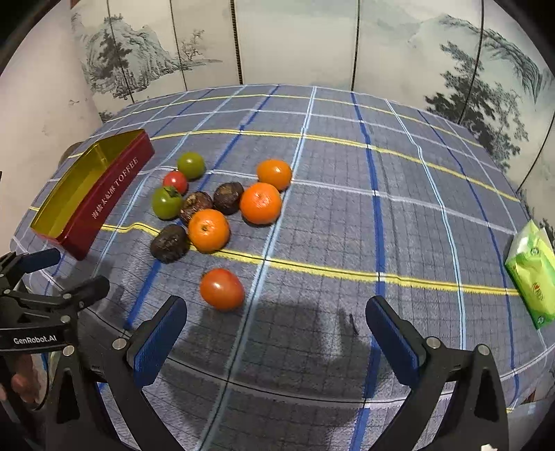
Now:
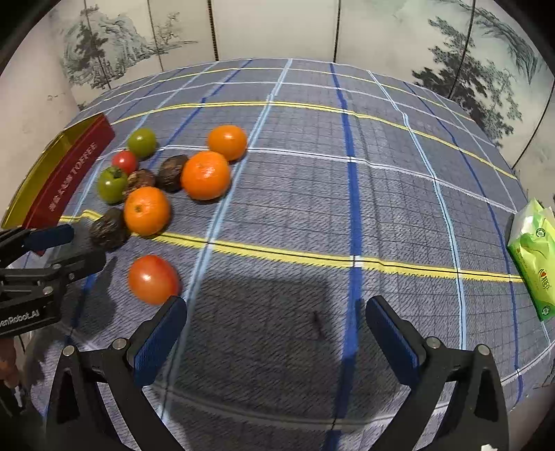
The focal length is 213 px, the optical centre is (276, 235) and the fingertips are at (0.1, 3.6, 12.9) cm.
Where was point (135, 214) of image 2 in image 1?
[201, 233]
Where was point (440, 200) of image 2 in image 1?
[446, 226]
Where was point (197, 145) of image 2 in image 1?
[244, 173]
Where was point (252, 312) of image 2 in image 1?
[303, 315]
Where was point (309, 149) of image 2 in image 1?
[341, 183]
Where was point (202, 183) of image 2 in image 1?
[260, 211]
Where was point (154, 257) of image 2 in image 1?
[224, 270]
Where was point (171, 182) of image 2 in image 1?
[228, 206]
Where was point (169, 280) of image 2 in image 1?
[237, 290]
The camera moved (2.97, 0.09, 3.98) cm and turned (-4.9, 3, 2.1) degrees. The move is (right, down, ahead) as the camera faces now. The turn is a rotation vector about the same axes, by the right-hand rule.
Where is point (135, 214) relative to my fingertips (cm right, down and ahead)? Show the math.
Same point in image 1: (201, 233)
Lens distortion: too large to triangulate
Estimated depth ≈ 13.1 cm
Right of the camera ≈ -10.3 cm
Down from the camera ≈ -1.5 cm
Offset = (right, down, depth) - fingertips = (-10.3, -1.5, 13.1) - (0.1, 3.6, 12.9) = (-10.4, -5.1, 0.2) cm
If I closed now, would that point be between the fingertips? no
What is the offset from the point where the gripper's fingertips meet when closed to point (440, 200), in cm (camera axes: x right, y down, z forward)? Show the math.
Same point in image 1: (446, 226)
Lens distortion: too large to triangulate
Estimated depth ≈ 16.8 cm
Right of the camera ≈ 16.8 cm
Down from the camera ≈ -3.7 cm
Offset = (right, down, depth) - fingertips = (16.8, -3.7, 16.8) - (0.1, 3.6, 12.9) = (16.7, -7.3, 3.9) cm
If I closed now, would that point be between the fingertips? no
